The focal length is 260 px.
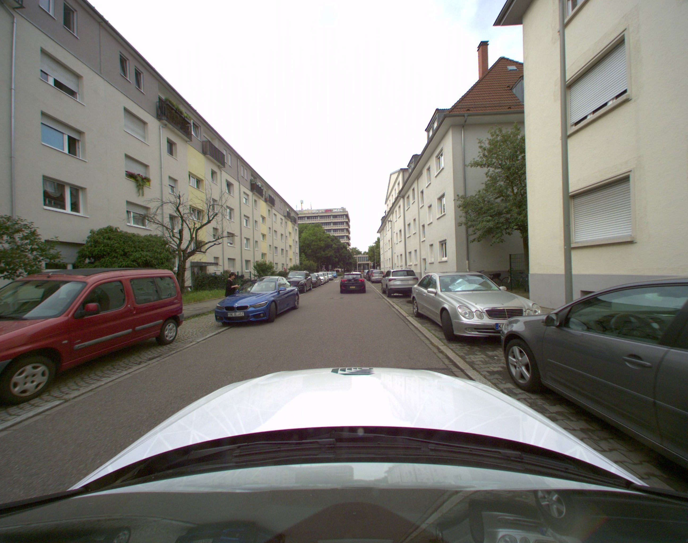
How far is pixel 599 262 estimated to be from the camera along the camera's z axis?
644cm

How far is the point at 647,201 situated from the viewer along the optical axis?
5362mm

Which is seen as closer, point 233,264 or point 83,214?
point 83,214

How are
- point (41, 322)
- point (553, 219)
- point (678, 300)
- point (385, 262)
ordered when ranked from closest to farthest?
point (678, 300) < point (41, 322) < point (553, 219) < point (385, 262)

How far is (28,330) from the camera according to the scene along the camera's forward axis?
3.42 meters

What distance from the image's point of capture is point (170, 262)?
13791 mm

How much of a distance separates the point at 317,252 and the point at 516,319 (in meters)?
76.0

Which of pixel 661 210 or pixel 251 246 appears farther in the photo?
pixel 251 246

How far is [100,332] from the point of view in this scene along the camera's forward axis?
434cm

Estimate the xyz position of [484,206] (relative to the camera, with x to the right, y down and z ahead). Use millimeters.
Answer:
(6575, -3020, 12451)

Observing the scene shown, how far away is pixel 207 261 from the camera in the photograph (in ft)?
75.7

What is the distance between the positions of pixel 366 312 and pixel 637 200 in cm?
734

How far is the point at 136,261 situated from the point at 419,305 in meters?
12.8

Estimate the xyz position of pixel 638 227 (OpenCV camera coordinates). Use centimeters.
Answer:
(624, -90, 554)

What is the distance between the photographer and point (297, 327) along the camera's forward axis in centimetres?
730

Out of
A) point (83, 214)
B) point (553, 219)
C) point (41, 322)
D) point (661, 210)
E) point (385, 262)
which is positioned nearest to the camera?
point (41, 322)

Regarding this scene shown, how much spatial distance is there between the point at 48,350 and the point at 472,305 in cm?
697

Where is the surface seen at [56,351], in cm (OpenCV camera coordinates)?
(-429, 118, 379)

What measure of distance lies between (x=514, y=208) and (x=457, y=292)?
9.75 metres

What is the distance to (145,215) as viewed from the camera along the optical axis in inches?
533

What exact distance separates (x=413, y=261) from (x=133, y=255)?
22.3 m

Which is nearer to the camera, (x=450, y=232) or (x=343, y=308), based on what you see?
(x=343, y=308)

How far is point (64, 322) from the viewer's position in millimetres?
3838
